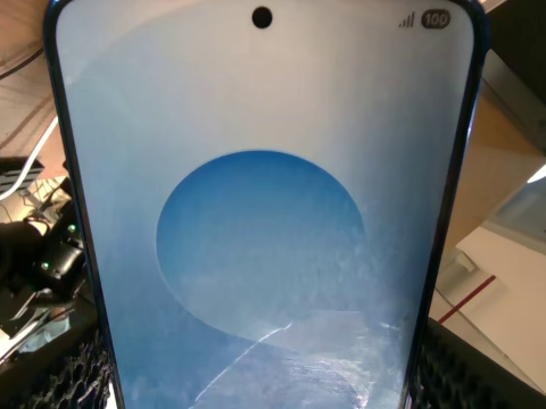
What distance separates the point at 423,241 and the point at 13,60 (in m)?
0.497

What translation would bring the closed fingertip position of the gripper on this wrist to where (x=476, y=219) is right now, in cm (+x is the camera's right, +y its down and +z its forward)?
(49.6, 0.4, 80.8)

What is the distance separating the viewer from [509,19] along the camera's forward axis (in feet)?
2.265

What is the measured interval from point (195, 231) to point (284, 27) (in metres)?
0.043

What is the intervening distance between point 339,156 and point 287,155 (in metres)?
0.010

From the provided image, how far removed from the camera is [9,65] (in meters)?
0.410

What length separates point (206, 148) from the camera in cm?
7.1

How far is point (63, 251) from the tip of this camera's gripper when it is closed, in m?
0.400

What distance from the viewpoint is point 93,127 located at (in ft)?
0.229

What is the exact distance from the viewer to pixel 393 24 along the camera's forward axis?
0.063m

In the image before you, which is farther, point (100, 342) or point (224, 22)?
point (100, 342)

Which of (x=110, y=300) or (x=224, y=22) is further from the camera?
(x=110, y=300)

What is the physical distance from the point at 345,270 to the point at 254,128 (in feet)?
0.119

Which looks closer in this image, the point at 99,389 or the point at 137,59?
the point at 137,59

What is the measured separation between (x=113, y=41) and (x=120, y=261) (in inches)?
1.75

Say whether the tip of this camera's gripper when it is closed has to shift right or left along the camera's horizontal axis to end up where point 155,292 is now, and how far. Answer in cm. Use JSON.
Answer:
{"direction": "left", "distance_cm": 2.4}

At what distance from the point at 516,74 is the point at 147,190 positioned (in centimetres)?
93.9

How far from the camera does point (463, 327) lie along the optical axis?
8.693 ft

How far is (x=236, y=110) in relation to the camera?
68 millimetres

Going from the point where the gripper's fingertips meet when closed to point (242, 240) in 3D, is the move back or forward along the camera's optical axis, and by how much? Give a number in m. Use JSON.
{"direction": "back", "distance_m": 0.017}

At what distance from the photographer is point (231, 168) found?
0.072 m

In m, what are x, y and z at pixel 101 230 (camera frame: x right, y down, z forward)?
(-0.036, 0.005, 0.077)

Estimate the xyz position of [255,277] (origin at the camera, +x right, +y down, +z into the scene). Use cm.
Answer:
(-0.4, 1.6, 8.1)

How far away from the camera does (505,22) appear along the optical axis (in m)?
0.700

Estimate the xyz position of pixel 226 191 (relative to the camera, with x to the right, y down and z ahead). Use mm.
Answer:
(-9, -3, 74)
